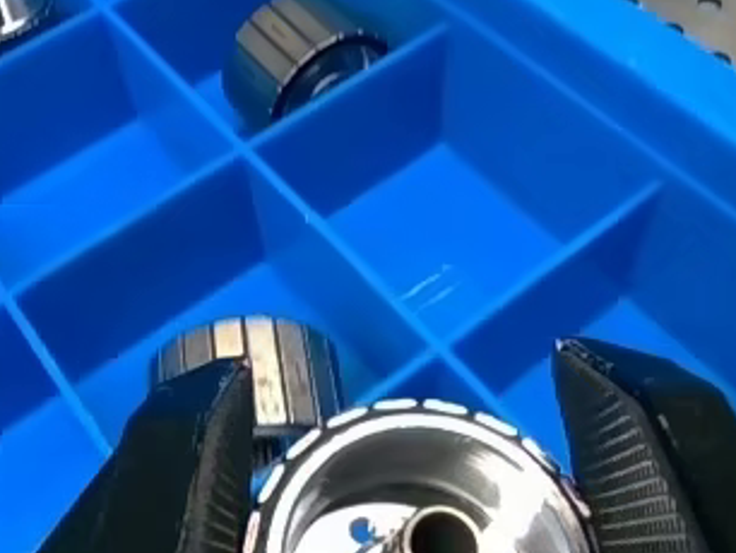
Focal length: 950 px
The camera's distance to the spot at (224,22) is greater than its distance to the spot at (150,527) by 156 millimeters.
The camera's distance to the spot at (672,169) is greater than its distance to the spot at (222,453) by 69 millimeters.
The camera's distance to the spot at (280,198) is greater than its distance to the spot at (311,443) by 74 millimeters.
